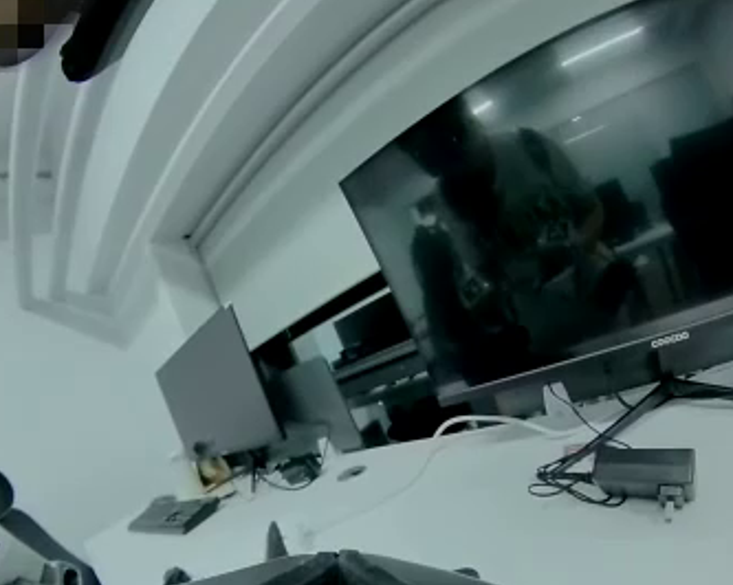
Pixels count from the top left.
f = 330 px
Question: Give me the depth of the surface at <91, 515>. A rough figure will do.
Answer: The surface at <91, 515> is at a depth of 106 cm.

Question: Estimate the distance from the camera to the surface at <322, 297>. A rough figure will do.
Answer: The camera sees the surface at <322, 297> at a depth of 108 cm.

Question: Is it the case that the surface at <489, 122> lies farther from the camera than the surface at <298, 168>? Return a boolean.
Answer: false

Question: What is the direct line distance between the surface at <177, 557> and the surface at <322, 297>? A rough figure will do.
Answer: The surface at <177, 557> and the surface at <322, 297> sit about 83 cm from each other.

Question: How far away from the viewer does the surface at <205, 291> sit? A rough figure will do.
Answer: The camera is separated from the surface at <205, 291> by 136 cm.

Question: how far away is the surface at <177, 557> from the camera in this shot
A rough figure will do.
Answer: In camera coordinates, the surface at <177, 557> has a depth of 43 cm.

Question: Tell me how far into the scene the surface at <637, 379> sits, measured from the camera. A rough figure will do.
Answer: The surface at <637, 379> is at a depth of 41 cm.

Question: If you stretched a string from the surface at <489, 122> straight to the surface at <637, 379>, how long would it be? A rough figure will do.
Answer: The segment joining the surface at <489, 122> and the surface at <637, 379> has a length of 40 cm.

